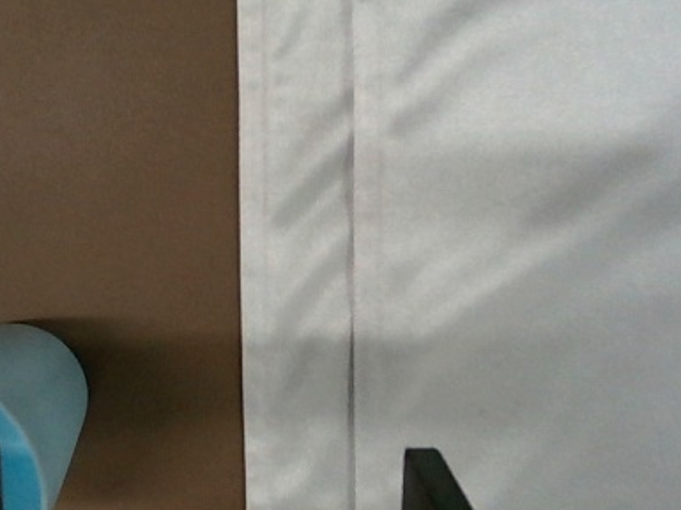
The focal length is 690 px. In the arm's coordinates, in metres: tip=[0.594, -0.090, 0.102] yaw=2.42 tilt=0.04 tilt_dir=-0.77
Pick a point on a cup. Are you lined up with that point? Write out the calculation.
Cup: pixel (6, 386)
Where the gripper would land: (230, 352)
Offset right in the picture ≈ -0.062 m
Offset up in the picture ≈ 0.010 m, ignoring height (the point only appears below the landing spot because of the viewpoint)
Picture right, in the arm's axes = (cos(yaw), sin(yaw)) = (cos(2.42), sin(2.42)) = (-0.751, 0.661)
Picture up, in the arm's axes = (-sin(yaw), cos(yaw)) = (-0.661, -0.751)
Move = offset right × picture right + offset up × picture up = -0.062 × (-0.751, 0.661) + 0.010 × (-0.661, -0.751) = (0.040, -0.048) m
New position = tip + move = (0.594, -0.090) + (0.040, -0.048) = (0.634, -0.138) m
Length of the move = √(0.040² + (-0.048)²) = 0.062 m
Lined up (within 0.02 m)? 0.062 ≥ 0.02, so no
